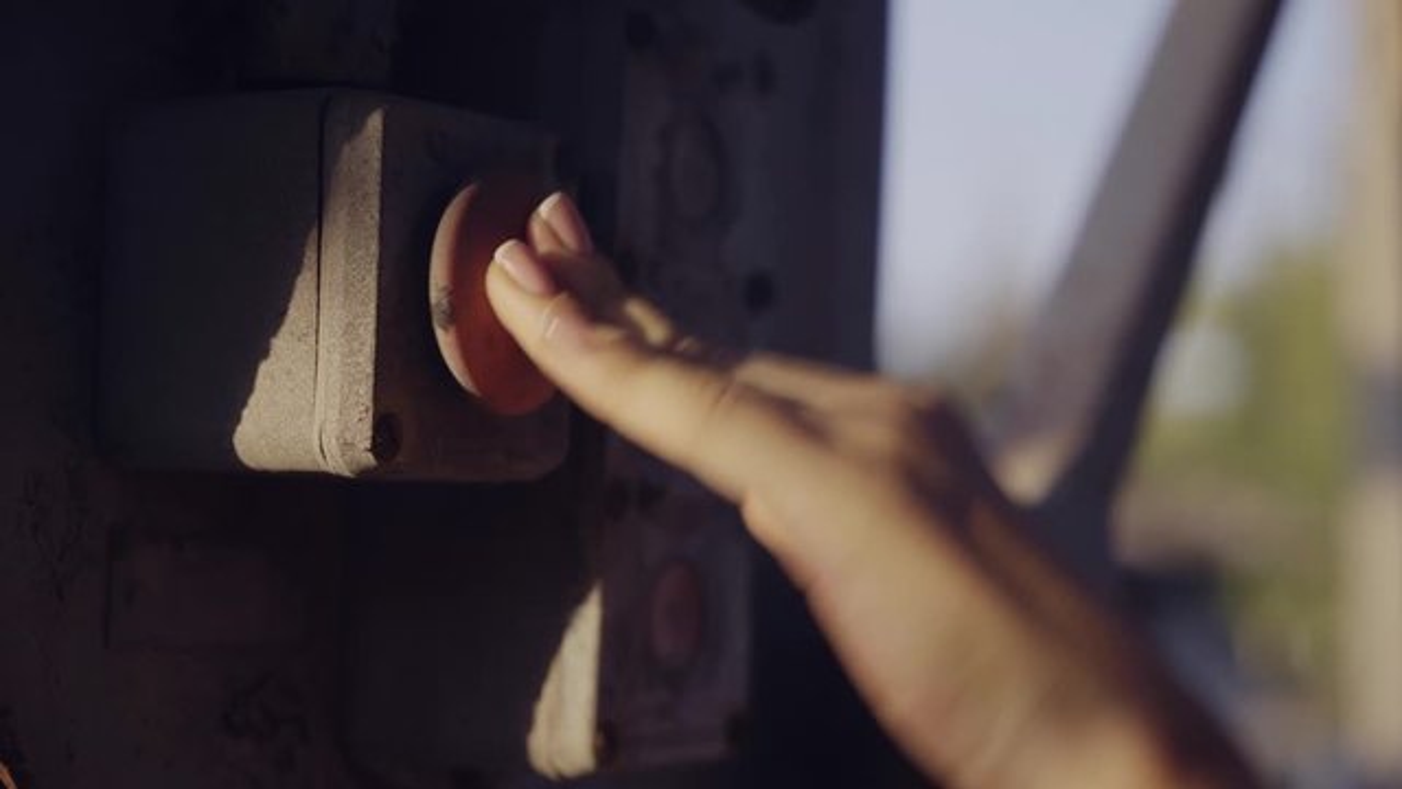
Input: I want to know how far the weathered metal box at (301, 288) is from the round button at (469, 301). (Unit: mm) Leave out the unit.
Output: 35
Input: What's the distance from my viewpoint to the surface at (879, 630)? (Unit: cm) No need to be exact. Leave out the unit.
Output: 55
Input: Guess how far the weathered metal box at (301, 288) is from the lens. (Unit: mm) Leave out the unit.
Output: 652
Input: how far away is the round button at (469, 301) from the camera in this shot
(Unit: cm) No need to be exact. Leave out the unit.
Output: 64
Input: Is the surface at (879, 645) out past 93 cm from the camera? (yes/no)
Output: no
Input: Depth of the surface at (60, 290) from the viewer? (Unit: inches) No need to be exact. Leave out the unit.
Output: 26
